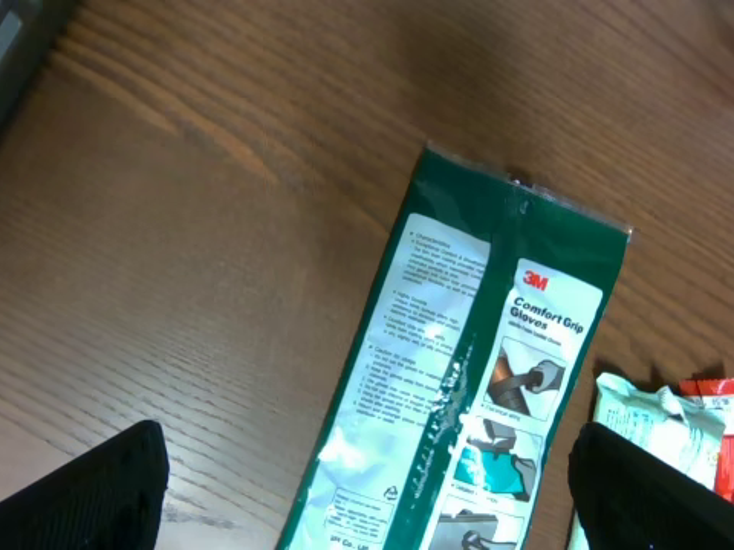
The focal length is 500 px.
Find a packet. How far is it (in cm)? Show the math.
Position in the image: (468, 384)
Endpoints: (352, 348), (557, 423)
Span in pixels = sqrt((557 - 352)**2 + (423 - 348)**2) = 218 px
Physical span ~ 13.1 cm
Depth = focal length * physical span / span in pixels = 500 * 13.1 / 218 = 30.0 cm
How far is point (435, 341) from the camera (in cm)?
28.1
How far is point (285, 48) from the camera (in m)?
0.289
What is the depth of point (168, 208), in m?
0.275
